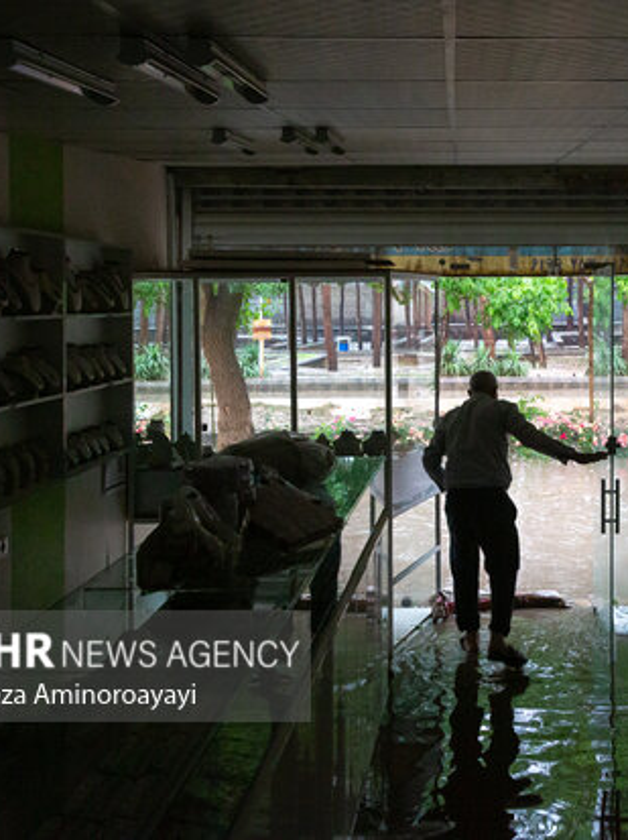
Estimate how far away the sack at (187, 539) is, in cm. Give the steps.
Endpoints: (187, 485), (187, 588)
Real size ≈ 23.1 cm
Apparent size = 588 − 485 = 103 px
Focal length ≈ 1250 px
Distance from the camera = focal length × real size / apparent size = 1250 × 23.1 / 103 = 280.3 cm
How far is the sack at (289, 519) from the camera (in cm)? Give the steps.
Endpoints: (255, 490), (340, 529)
Real size ≈ 25.6 cm
Apparent size = √((340 − 255)² + (529 − 490)²) = 94 px
Distance from the camera = focal length × real size / apparent size = 1250 × 25.6 / 94 = 340.4 cm
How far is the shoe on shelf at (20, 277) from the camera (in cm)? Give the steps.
Endpoints: (13, 248), (37, 313)
Real size ≈ 28.3 cm
Apparent size = √((37 − 13)² + (313 − 248)²) = 69 px
Distance from the camera = focal length × real size / apparent size = 1250 × 28.3 / 69 = 512.7 cm
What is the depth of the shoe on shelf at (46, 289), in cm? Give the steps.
Endpoints: (45, 269), (49, 314)
Real size ≈ 19.2 cm
Apparent size = √((49 − 45)² + (314 − 269)²) = 45 px
Distance from the camera = focal length × real size / apparent size = 1250 × 19.2 / 45 = 533.3 cm
